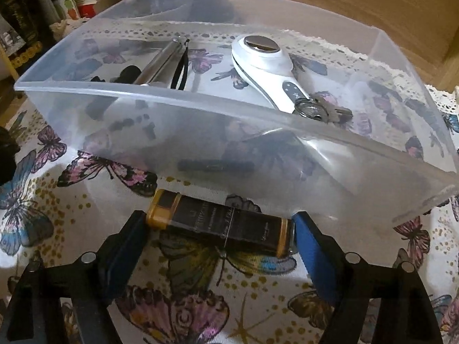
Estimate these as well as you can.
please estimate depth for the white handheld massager 0.146 metres
